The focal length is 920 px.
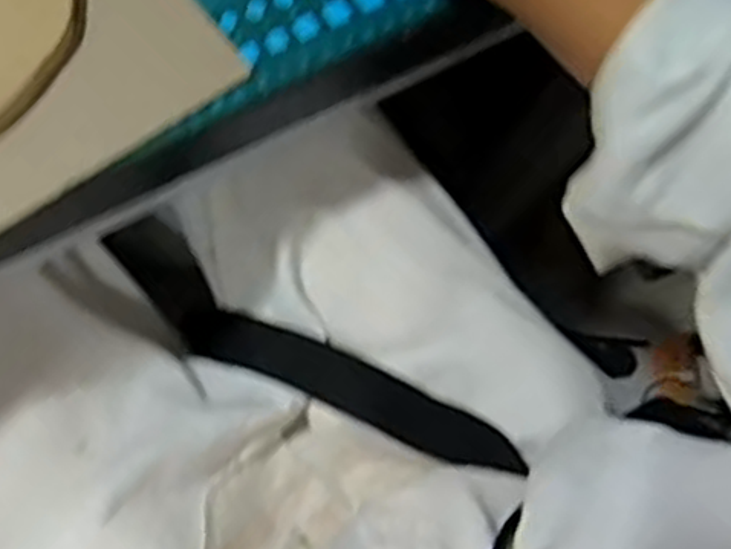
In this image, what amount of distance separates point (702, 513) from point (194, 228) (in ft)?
0.905

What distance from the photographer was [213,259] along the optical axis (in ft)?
1.682

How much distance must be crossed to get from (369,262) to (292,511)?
0.459ft

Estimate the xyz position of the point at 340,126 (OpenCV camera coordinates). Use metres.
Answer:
(-0.014, -0.079, 0.490)

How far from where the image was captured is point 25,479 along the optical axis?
1.375 ft

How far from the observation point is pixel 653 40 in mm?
345

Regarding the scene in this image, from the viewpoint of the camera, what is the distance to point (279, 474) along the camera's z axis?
50.7 centimetres

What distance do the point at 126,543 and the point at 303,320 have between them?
143mm

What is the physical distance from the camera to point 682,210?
376 millimetres

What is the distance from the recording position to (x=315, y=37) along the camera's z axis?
1.199ft

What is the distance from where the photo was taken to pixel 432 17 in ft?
1.267

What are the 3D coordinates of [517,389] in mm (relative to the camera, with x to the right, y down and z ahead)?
(70, 53, 481)

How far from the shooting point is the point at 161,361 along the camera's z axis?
1.568 ft

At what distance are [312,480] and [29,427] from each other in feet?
0.522

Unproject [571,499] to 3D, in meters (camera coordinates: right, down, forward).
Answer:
(0.079, 0.089, 0.416)

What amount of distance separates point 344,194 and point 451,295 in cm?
7.3

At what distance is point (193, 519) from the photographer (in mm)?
452

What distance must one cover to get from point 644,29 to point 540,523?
19.8cm
